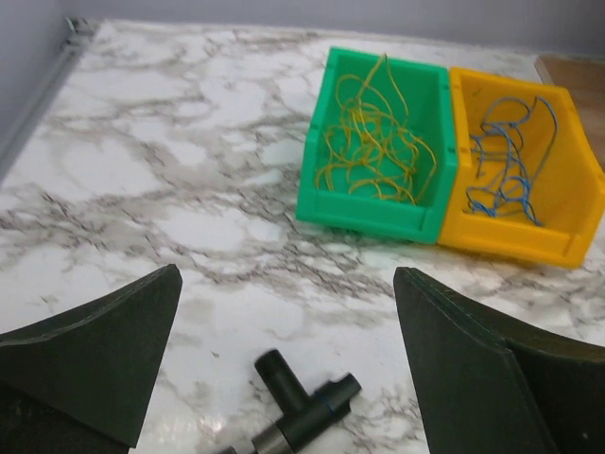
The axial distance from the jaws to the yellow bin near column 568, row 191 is 15.0 cm.
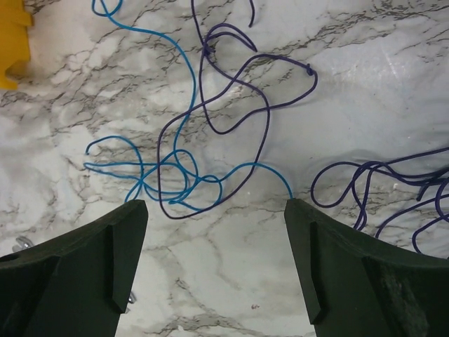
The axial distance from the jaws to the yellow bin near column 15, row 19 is 15.0 cm.
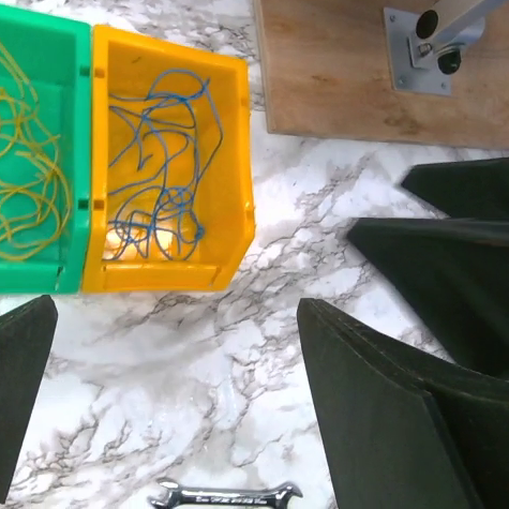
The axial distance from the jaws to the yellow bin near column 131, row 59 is 22.1 cm.
